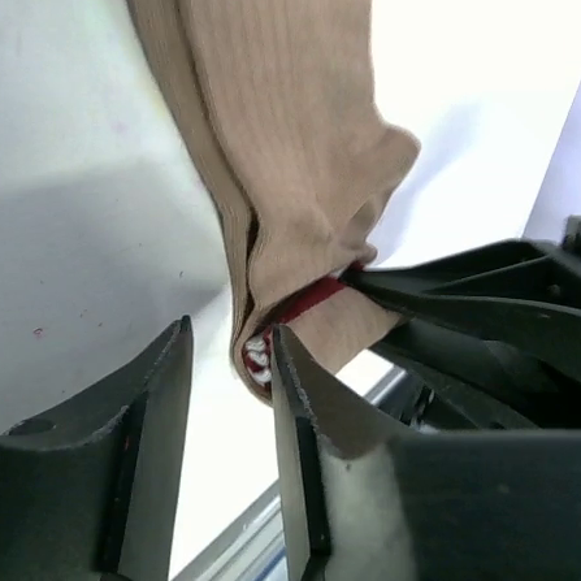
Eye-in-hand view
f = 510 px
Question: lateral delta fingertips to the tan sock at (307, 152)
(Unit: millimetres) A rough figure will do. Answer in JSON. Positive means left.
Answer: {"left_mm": -23}

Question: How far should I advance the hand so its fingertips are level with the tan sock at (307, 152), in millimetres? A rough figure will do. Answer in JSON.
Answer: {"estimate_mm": 55}

